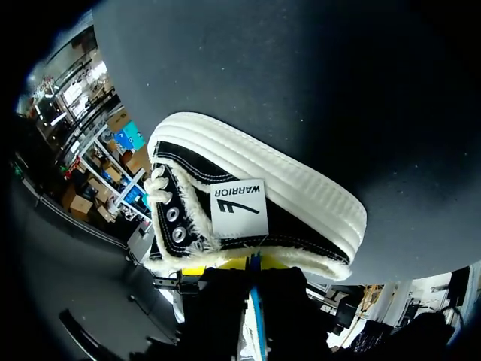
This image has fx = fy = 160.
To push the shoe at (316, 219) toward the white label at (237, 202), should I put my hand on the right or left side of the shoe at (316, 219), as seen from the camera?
right
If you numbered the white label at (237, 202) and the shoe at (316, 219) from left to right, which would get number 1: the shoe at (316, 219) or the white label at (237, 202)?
the white label
